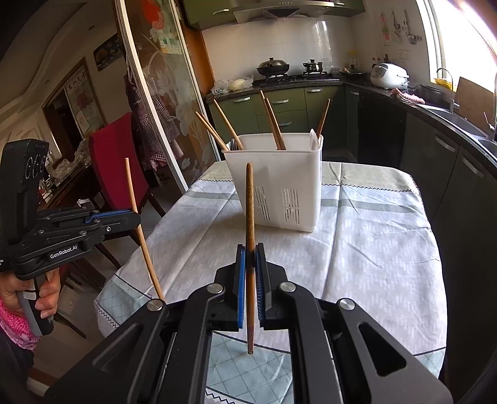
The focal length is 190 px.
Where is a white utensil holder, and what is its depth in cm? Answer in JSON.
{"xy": [287, 177], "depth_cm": 25.8}
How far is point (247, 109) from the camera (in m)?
1.566
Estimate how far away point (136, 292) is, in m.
0.291
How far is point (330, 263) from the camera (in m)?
0.266
